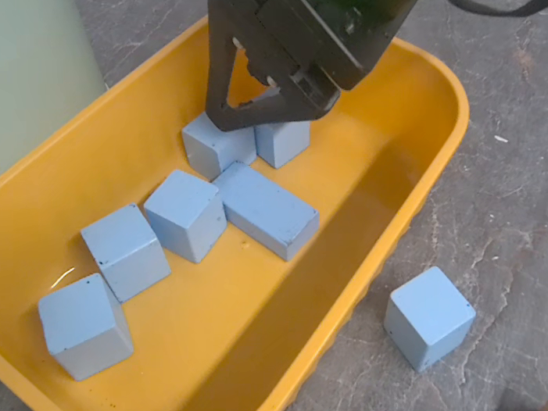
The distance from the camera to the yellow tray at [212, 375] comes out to 25.2 cm.
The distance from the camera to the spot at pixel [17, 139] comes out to 28.7 cm.
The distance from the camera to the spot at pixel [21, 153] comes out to 29.2 cm.
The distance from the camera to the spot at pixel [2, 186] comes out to 24.5 cm.
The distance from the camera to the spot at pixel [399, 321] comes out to 24.3 cm.
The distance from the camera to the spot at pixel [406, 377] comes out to 24.9 cm.
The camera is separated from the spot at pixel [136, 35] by 42.1 cm.
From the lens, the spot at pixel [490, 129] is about 34.5 cm away.
